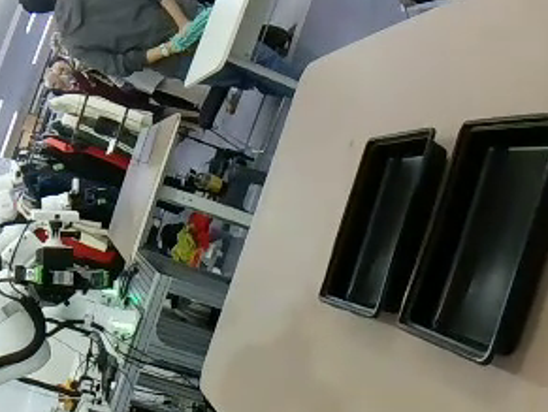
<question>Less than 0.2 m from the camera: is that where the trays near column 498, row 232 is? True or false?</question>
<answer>false</answer>
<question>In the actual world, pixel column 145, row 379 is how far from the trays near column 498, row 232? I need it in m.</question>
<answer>2.46 m</answer>
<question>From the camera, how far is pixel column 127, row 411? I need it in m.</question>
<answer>2.59 m</answer>
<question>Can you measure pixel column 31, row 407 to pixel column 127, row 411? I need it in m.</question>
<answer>0.43 m</answer>
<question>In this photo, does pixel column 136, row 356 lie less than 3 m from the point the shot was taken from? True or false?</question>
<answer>true</answer>
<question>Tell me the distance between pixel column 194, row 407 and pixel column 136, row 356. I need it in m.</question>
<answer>0.52 m</answer>
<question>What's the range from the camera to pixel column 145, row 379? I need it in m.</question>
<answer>2.78 m</answer>
